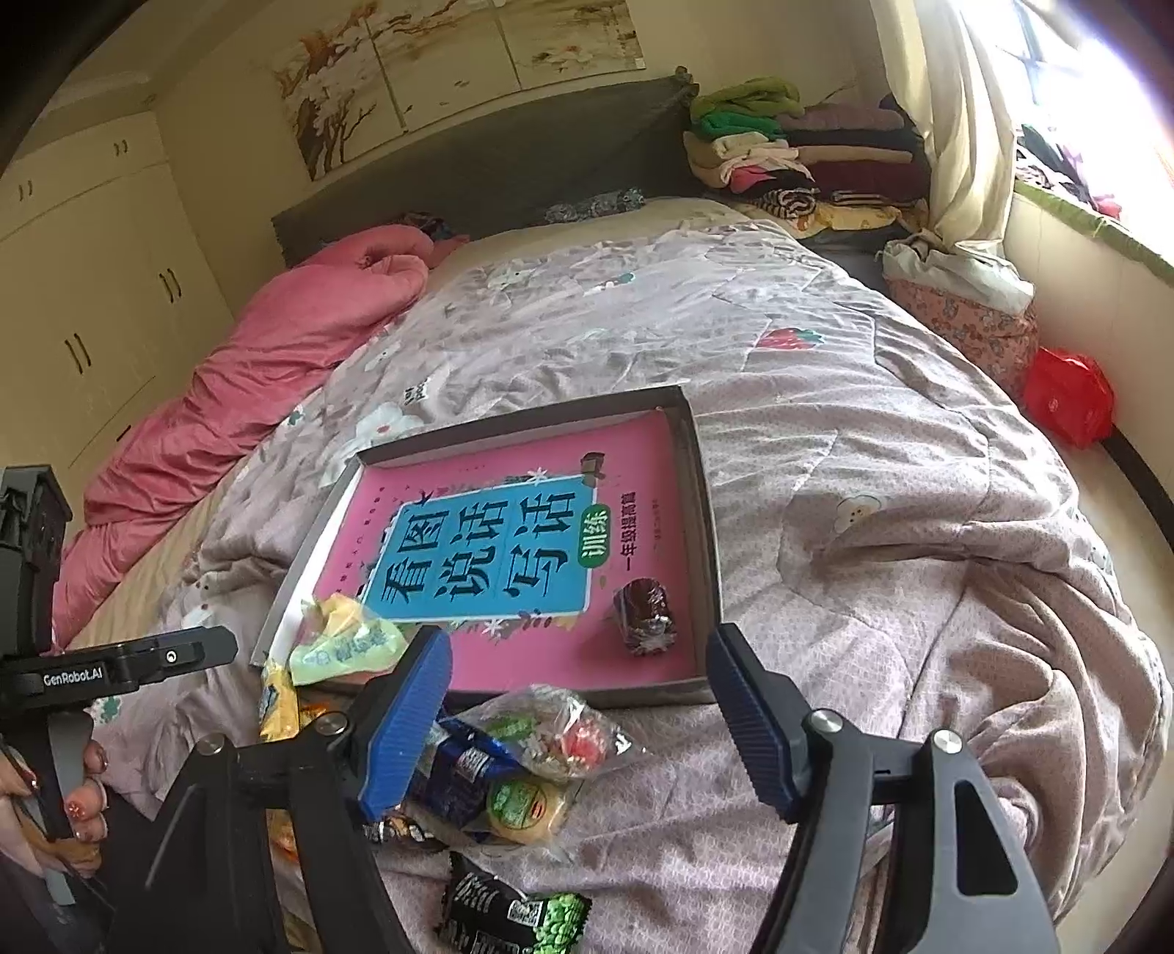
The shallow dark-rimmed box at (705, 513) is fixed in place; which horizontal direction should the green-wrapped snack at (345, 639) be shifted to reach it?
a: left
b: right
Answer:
b
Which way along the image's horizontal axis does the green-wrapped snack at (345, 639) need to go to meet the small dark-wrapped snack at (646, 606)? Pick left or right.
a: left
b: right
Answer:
b
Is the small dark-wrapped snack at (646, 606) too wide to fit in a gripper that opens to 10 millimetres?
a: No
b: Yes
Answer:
b
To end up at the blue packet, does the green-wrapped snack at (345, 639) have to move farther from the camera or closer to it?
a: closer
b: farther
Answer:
a
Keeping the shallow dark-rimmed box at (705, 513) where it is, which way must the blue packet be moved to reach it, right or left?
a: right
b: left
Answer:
a
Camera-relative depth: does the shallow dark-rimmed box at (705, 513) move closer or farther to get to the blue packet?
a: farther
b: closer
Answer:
b
